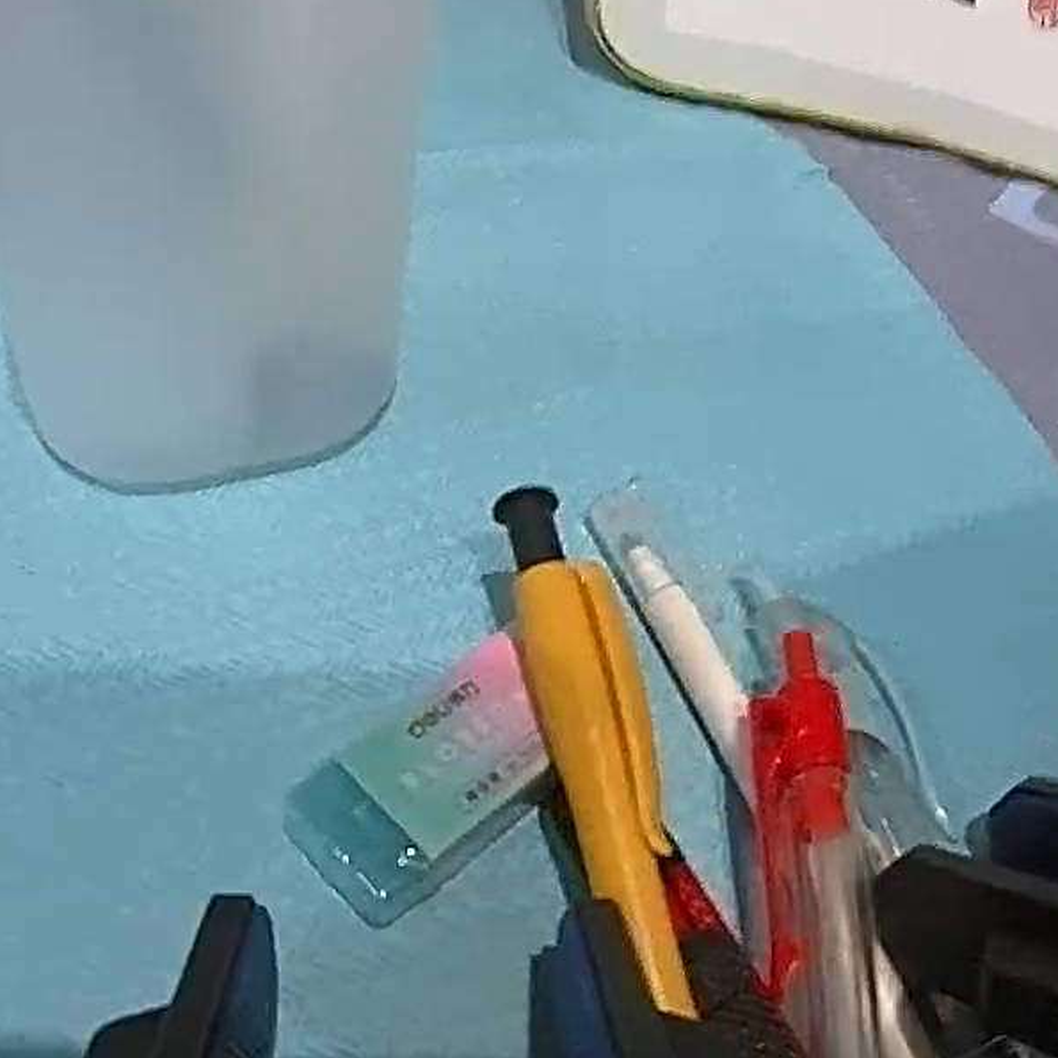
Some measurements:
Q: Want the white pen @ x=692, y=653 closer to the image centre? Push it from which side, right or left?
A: right
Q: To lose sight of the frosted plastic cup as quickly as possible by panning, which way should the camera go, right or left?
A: right
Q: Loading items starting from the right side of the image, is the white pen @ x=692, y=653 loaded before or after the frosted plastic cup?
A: before
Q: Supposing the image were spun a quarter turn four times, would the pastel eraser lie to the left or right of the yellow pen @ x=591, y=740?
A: left
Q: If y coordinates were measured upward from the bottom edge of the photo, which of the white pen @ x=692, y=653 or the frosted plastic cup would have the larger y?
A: the frosted plastic cup
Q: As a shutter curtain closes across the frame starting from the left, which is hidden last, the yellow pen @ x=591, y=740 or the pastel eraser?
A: the yellow pen
